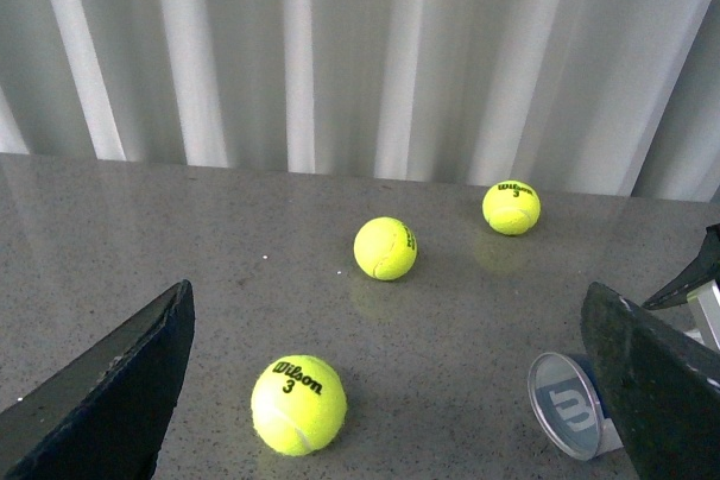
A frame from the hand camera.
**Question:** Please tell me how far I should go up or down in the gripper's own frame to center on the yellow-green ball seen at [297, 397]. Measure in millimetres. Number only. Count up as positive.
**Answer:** -203

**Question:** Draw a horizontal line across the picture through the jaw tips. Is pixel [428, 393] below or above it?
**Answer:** below

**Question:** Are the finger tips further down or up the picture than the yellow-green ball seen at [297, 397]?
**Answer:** up

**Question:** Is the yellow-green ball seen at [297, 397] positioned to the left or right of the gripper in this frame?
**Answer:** left

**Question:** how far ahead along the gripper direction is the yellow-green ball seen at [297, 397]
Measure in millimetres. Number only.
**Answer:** 132

